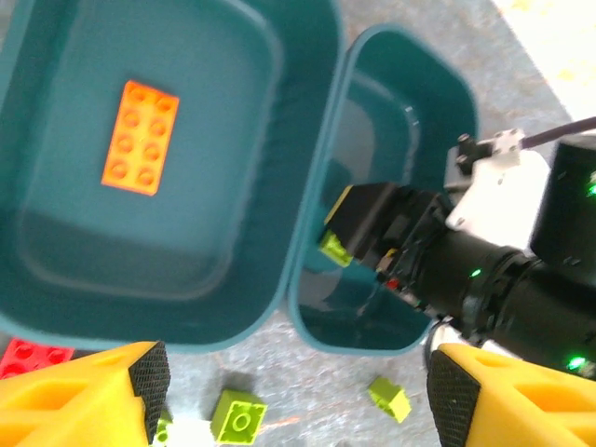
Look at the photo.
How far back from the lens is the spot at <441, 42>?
I'd estimate 387 millimeters.
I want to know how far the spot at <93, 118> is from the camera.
I'd estimate 220 millimeters.
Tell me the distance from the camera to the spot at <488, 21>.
Looks like 428 millimeters.
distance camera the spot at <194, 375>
Approximately 276 millimeters.
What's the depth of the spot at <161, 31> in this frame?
The camera is 236 millimeters from the spot at <161, 31>.
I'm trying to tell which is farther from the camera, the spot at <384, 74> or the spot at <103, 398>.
The spot at <384, 74> is more distant.
